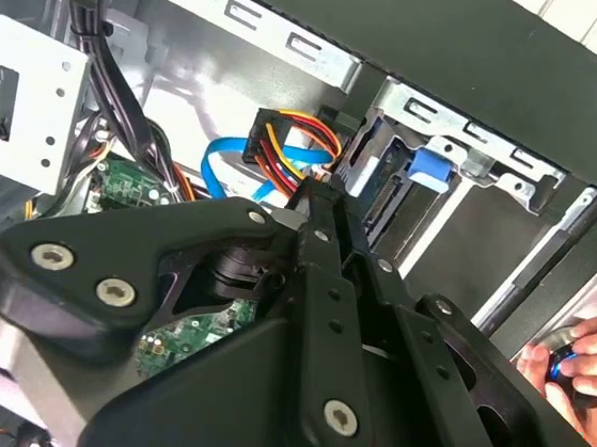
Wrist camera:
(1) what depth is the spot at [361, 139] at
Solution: 0.221 meters
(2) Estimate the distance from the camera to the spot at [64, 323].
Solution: 0.063 meters
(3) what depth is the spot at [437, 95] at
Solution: 0.146 meters
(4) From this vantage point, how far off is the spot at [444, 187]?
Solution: 0.172 meters
